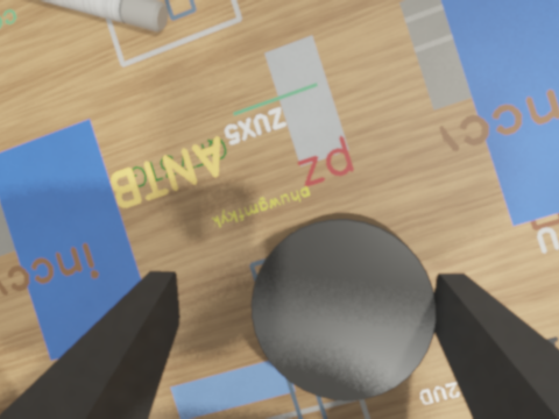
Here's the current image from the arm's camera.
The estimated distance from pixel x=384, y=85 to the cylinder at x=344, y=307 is 2.8 inches.
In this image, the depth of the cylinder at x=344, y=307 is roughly 4.7 inches.
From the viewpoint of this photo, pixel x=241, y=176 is 6.1 inches away.
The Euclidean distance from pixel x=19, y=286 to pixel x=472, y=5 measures 7.0 inches.
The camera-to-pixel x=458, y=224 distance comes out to 5.7 inches.
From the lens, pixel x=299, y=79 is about 5.9 inches away.
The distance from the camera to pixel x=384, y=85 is 5.7 inches.
